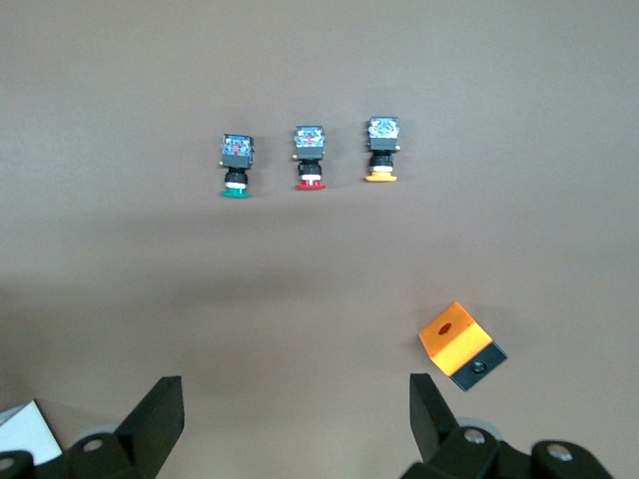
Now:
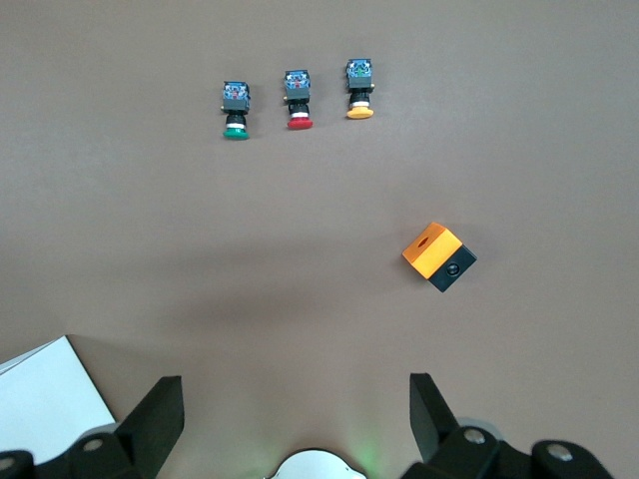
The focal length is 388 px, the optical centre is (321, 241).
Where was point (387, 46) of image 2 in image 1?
[417, 101]
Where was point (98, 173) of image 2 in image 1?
[76, 225]
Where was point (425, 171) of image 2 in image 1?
[451, 244]
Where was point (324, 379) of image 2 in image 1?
[322, 463]
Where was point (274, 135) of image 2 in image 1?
[279, 194]
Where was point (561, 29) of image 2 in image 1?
[622, 93]
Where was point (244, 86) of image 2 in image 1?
[247, 140]
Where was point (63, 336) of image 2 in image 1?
[31, 402]
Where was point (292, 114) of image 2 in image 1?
[301, 175]
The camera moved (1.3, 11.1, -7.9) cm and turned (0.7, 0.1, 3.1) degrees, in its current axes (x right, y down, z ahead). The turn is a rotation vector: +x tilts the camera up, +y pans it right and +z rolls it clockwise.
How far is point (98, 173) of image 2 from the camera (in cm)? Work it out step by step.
Match in image 1: (76, 225)
Lens distortion: small
Without the rotation = (76, 225) rotated by (-0.7, -0.1, -3.1) degrees = (75, 243)
Parallax in y = 243 − 173 = 70 px
Pixels from centre = 243 − 241 = 2 px
Depth = (focal length × move down − pixels from centre × move ahead) ÷ parallax = (388 × 11.1 − 2 × (-7.9)) ÷ 70 = (4306.8 − (-15.8)) ÷ 70 = 4322.6 ÷ 70 = 61.8 cm
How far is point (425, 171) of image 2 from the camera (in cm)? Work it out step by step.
Match in image 1: (451, 244)
Lens distortion: small
Without the rotation = (451, 244) rotated by (-0.7, -0.1, -3.1) degrees = (450, 242)
Parallax in y = 242 − 171 = 71 px
Pixels from centre = 242 − 241 = 1 px
Depth = (focal length × move down − pixels from centre × move ahead) ÷ parallax = (388 × 11.1 − 1 × (-7.9)) ÷ 71 = (4306.8 − (-7.9)) ÷ 71 = 4314.7 ÷ 71 = 60.8 cm
